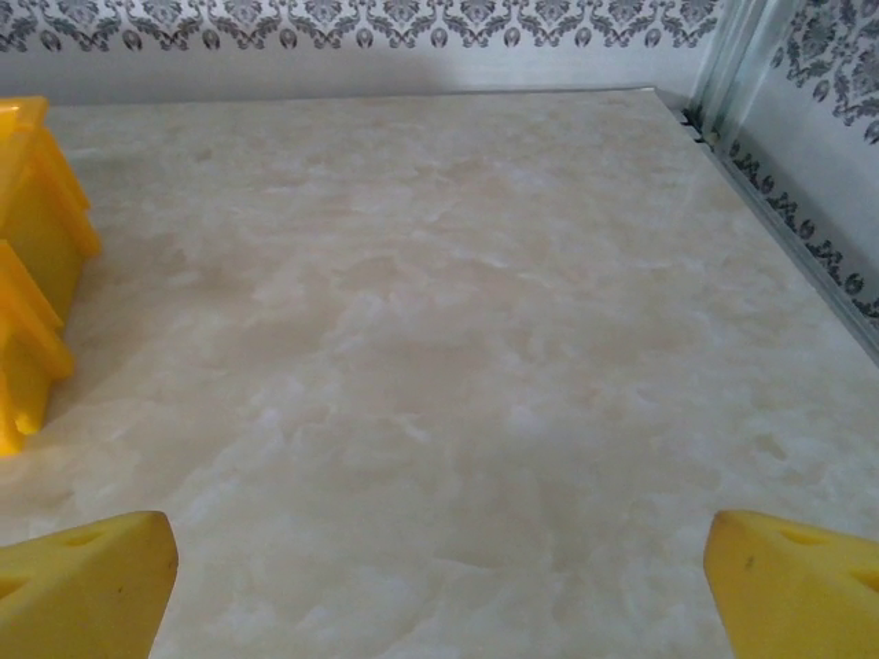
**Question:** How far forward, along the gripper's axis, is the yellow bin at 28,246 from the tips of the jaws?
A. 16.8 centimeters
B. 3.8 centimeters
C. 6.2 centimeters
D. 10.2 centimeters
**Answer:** A

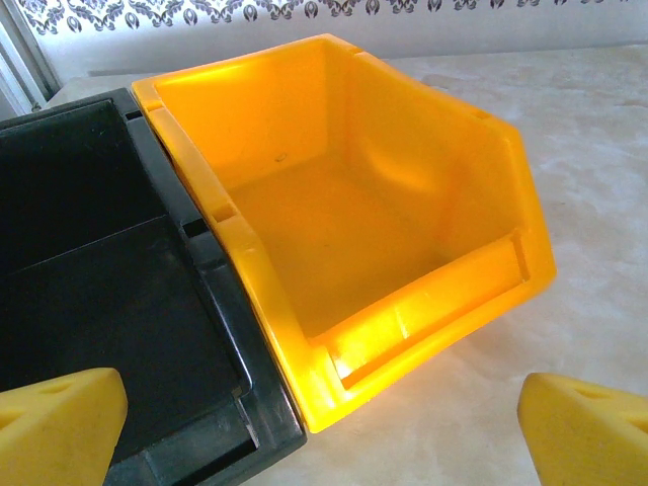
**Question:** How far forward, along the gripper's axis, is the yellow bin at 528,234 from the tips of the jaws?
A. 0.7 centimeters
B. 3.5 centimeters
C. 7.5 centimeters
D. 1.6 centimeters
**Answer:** C

